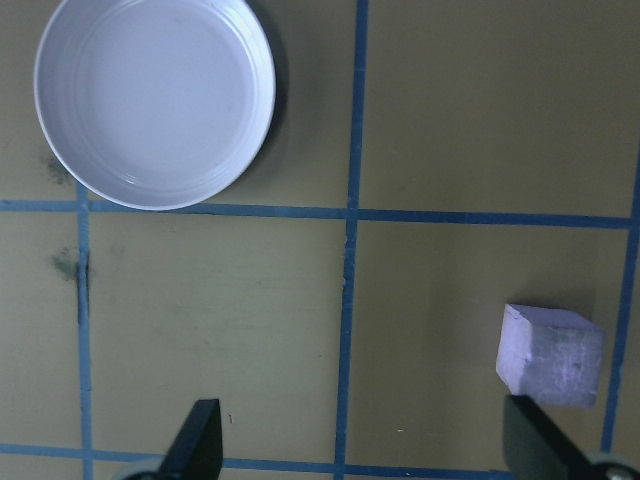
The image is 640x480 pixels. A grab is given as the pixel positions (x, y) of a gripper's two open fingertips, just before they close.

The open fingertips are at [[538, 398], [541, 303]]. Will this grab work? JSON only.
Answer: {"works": true}

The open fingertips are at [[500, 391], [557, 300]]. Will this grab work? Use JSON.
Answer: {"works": true}

